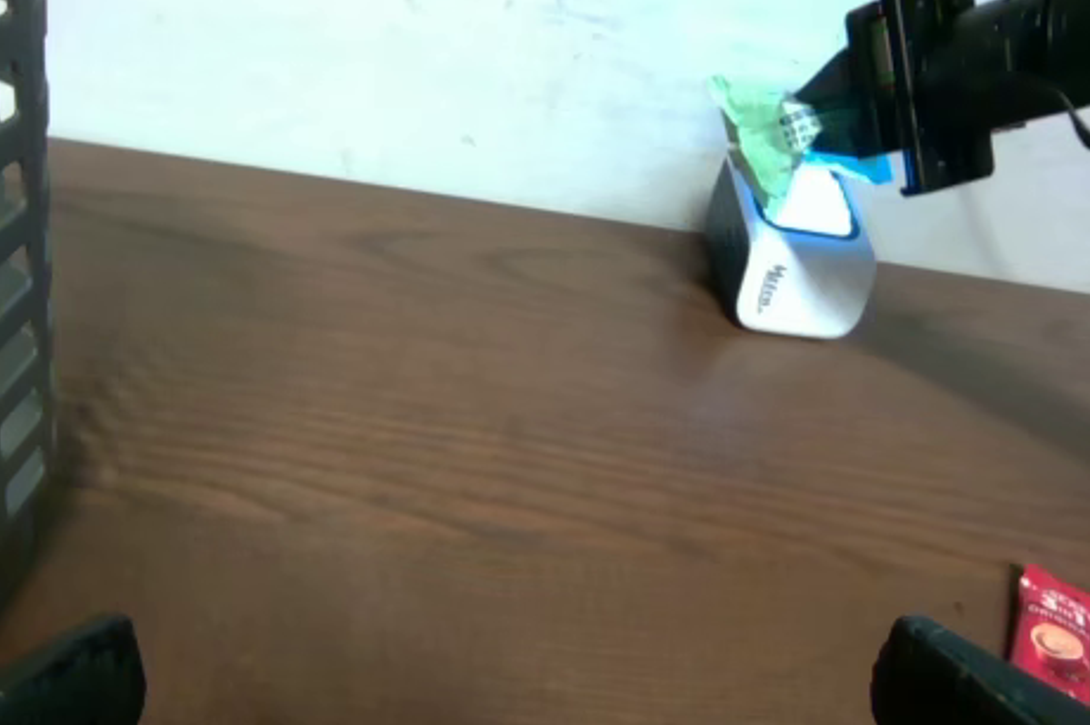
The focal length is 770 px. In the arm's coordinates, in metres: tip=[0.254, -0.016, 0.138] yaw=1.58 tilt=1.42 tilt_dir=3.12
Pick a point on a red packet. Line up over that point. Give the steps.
Red packet: at (1053, 624)
Where the gripper would land: below the image
Error right in the image ≈ 0.270 m
Error up in the image ≈ 0.155 m
Image right, in the arm's axes = (cos(yaw), sin(yaw)) = (cos(1.58), sin(1.58)) = (-0.009, 1.000)
Image up, in the arm's axes = (-sin(yaw), cos(yaw)) = (-1.000, -0.009)
Move = error right × image right + error up × image up = 0.270 × (-0.009, 1.000) + 0.155 × (-1.000, -0.009) = (-0.157, 0.269) m
New position = tip + move = (0.254, -0.016) + (-0.157, 0.269) = (0.097, 0.253) m
Distance to move = √((-0.157)² + 0.269²) = 0.311 m
Lined up to begin with (within 0.02 m)? 0.311 ≥ 0.02, so no
